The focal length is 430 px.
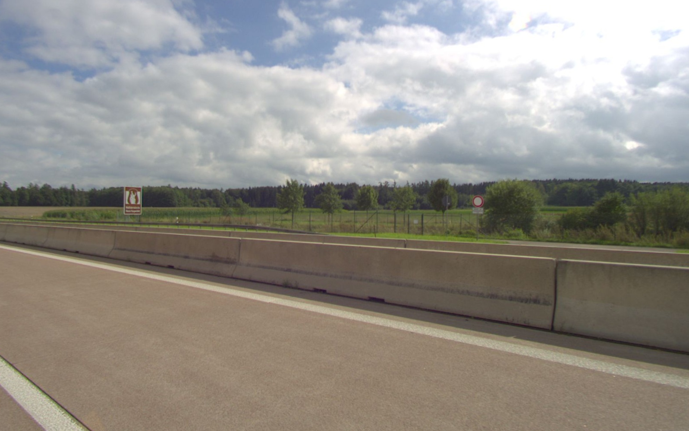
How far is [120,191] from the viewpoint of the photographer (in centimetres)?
5436

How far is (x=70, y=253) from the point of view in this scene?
1417 centimetres

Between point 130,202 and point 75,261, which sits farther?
point 130,202

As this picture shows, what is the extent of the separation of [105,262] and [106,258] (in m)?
0.81

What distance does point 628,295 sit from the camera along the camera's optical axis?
16.3 ft

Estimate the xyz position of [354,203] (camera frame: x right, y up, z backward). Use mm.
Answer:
(1611, 2057, -72132)

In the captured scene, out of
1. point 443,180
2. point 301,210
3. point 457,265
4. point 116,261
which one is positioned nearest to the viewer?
point 457,265

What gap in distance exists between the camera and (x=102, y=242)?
13.1m

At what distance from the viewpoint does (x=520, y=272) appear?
18.4ft

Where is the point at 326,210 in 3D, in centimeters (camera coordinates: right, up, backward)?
(-311, 76, -7364)

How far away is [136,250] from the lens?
1165 centimetres

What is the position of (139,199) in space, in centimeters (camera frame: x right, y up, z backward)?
(-2761, 210, -5608)

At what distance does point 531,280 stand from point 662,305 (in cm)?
125

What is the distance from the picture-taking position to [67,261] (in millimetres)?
12079

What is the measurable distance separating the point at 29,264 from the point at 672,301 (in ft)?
45.6

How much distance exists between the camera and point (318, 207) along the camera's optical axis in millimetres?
73544

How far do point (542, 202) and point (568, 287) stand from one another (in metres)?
62.3

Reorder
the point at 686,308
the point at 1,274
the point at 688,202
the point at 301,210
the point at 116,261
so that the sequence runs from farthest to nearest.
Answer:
the point at 301,210
the point at 688,202
the point at 116,261
the point at 1,274
the point at 686,308

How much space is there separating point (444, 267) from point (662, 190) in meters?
64.4

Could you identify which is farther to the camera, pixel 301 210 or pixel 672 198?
pixel 301 210

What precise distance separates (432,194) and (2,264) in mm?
62632

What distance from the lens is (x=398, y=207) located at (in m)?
69.9

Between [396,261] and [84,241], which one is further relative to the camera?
[84,241]
